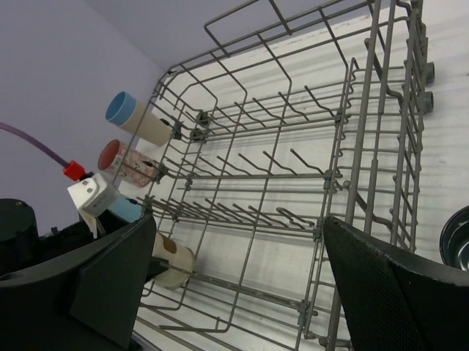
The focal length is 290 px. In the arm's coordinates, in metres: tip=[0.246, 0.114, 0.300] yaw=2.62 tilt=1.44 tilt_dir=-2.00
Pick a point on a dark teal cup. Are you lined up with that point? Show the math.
Dark teal cup: pixel (458, 238)
Where the gripper would land, going straight down: (380, 290)
Offset right in the picture ≈ 0.095 m
Offset up in the picture ≈ 0.040 m
Picture right, in the arm's axes = (cos(yaw), sin(yaw)) = (cos(2.62), sin(2.62)) = (-0.867, 0.498)
Picture up, in the arm's axes = (-sin(yaw), cos(yaw)) = (-0.498, -0.867)
Move = offset right × picture right + offset up × picture up = 0.095 × (-0.867, 0.498) + 0.040 × (-0.498, -0.867) = (-0.102, 0.013) m
New position = tip + move = (0.246, 0.114) + (-0.102, 0.013) = (0.144, 0.127) m
Length of the move = √((-0.102)² + 0.013²) = 0.103 m
Lined up (within 0.02 m)? 0.103 ≥ 0.02, so no
